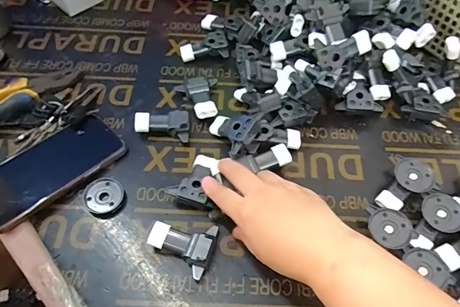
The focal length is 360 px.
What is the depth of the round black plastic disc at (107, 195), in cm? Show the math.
Edges: (83, 197), (125, 197)
Actual size ≈ 4.7 cm
Apparent size = 125 - 83 = 42 px
Distance = focal length * actual size / apparent size = 360 * 4.7 / 42 = 40.3 cm
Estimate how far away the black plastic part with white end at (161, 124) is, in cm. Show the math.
Edges: (133, 122), (190, 127)
Actual size ≈ 7.0 cm
Apparent size = sqrt((190 - 133)^2 + (127 - 122)^2) = 57 px
Distance = focal length * actual size / apparent size = 360 * 7.0 / 57 = 44.2 cm
